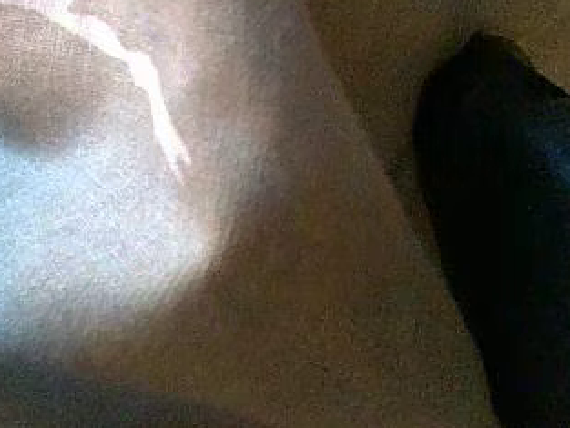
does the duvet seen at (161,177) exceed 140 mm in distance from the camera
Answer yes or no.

No

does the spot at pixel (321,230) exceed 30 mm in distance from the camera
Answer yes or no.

Yes

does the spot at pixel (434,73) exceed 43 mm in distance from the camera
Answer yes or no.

Yes

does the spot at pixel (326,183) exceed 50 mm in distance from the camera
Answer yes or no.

Yes

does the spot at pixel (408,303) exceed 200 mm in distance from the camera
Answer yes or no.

No

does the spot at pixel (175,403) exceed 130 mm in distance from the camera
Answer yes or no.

No

